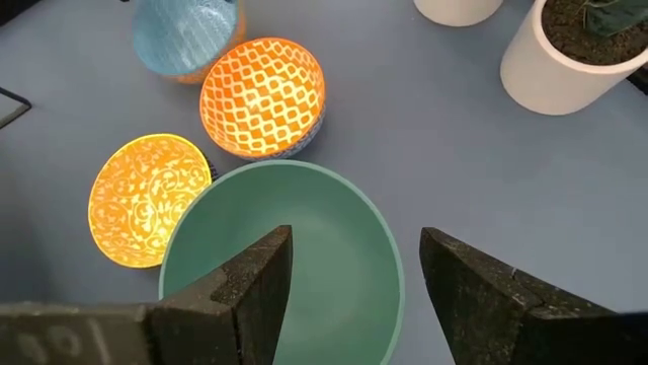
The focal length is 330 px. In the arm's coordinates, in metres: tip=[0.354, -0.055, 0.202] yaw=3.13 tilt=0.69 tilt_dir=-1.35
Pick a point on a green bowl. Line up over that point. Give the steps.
Green bowl: at (340, 330)
Where the gripper would land: (372, 262)
Gap right in the image ≈ -0.024 m
Gap up in the image ≈ -0.044 m
Image right, in the arm's axes = (cos(yaw), sin(yaw)) = (cos(3.13), sin(3.13)) = (-1.000, 0.012)
Image up, in the arm's axes = (-sin(yaw), cos(yaw)) = (-0.012, -1.000)
Move = gap right · image right + gap up · image up = -0.024 · (-1.000, 0.012) + (-0.044) · (-0.012, -1.000) = (0.025, 0.044) m
New position = tip + move = (0.354, -0.055) + (0.025, 0.044) = (0.379, -0.011) m
Distance to move = √(0.025² + 0.044²) = 0.051 m
Lined up to begin with (within 0.02 m)? 0.051 ≥ 0.02, so no
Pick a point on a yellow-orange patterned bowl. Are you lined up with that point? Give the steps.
Yellow-orange patterned bowl: at (156, 173)
Where the gripper would land: (372, 262)
Gap right in the image ≈ -0.219 m
Gap up in the image ≈ 0.093 m
Image right, in the arm's axes = (cos(yaw), sin(yaw)) = (cos(3.13), sin(3.13)) = (-1.000, 0.012)
Image up, in the arm's axes = (-sin(yaw), cos(yaw)) = (-0.012, -1.000)
Move = gap right · image right + gap up · image up = -0.219 · (-1.000, 0.012) + 0.093 · (-0.012, -1.000) = (0.218, -0.096) m
New position = tip + move = (0.354, -0.055) + (0.218, -0.096) = (0.572, -0.151) m
Distance to move = √(0.218² + (-0.096)²) = 0.238 m
Lined up (within 0.02 m)? 0.238 ≥ 0.02, so no
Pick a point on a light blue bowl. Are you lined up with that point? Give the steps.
Light blue bowl: at (185, 29)
Where the gripper would land: (372, 262)
Gap right in the image ≈ -0.200 m
Gap up in the image ≈ 0.257 m
Image right, in the arm's axes = (cos(yaw), sin(yaw)) = (cos(3.13), sin(3.13)) = (-1.000, 0.012)
Image up, in the arm's axes = (-sin(yaw), cos(yaw)) = (-0.012, -1.000)
Move = gap right · image right + gap up · image up = -0.200 · (-1.000, 0.012) + 0.257 · (-0.012, -1.000) = (0.197, -0.259) m
New position = tip + move = (0.354, -0.055) + (0.197, -0.259) = (0.551, -0.314) m
Distance to move = √(0.197² + (-0.259)²) = 0.325 m
Lined up (within 0.02 m)? 0.325 ≥ 0.02, so no
